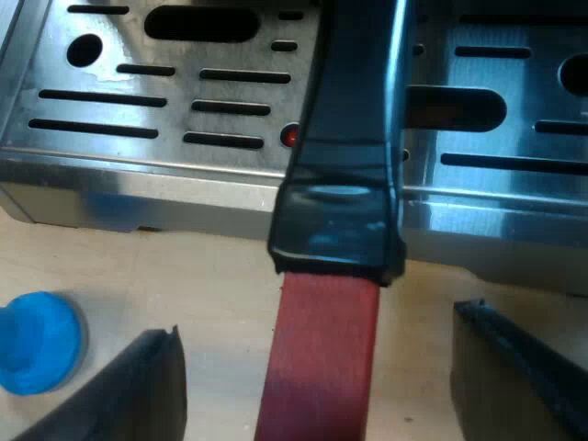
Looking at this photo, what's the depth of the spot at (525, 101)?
21.7 centimetres or so.
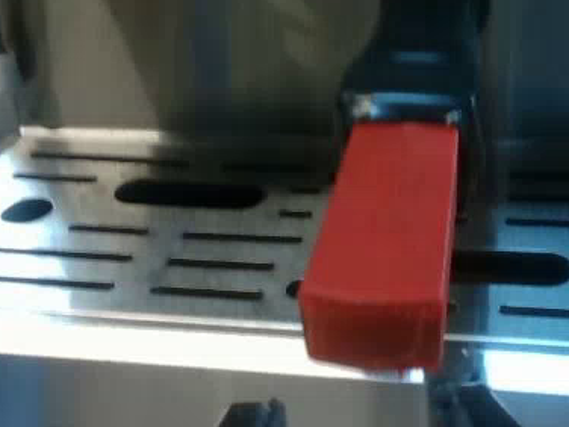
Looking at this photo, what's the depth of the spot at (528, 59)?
32.9 centimetres or so.
